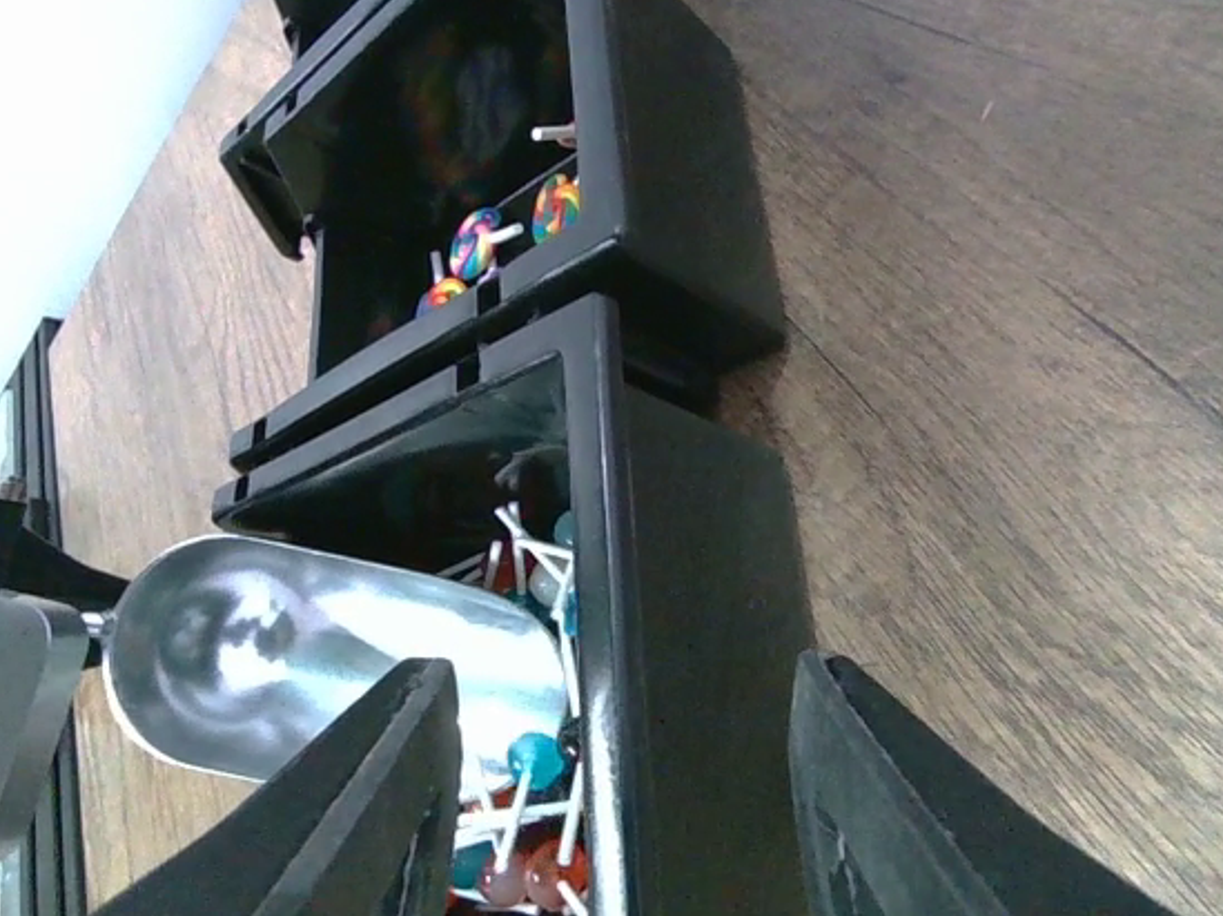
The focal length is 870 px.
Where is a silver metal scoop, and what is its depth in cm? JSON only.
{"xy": [241, 640], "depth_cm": 23.6}
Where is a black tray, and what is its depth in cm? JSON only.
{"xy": [696, 627], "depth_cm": 15.2}
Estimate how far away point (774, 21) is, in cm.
25.5
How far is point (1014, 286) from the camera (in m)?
0.186
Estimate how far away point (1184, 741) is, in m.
0.145
